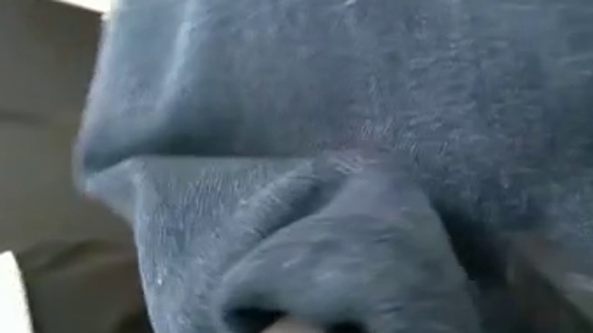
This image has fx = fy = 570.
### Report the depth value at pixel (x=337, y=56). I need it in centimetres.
Somewhere near 12.3 cm.

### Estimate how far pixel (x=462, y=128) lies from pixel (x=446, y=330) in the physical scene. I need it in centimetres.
Straight line: 5.1 cm.

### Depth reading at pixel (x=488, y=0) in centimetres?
It's about 11.3 cm away.

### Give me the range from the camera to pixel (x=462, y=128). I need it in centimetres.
It's roughly 11.3 cm from the lens.

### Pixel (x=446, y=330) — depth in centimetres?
Around 7.3 cm.

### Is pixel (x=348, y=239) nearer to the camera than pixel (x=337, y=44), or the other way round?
Pixel (x=348, y=239) is closest.

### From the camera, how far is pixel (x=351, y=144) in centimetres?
About 12.1 cm from the camera.

